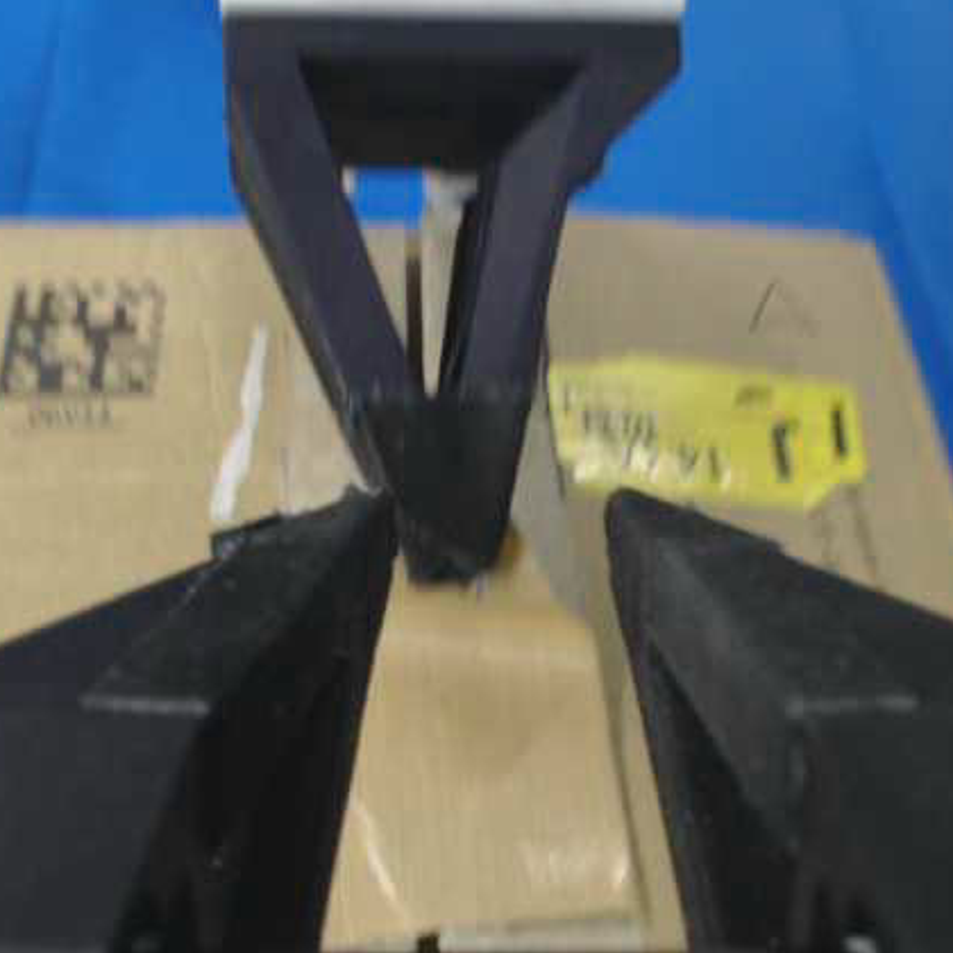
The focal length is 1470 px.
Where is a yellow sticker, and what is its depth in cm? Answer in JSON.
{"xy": [695, 436], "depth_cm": 28.0}
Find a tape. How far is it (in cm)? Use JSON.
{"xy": [479, 745], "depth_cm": 23.0}
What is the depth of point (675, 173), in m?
0.50
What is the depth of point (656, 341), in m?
0.29
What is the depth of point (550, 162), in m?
0.20
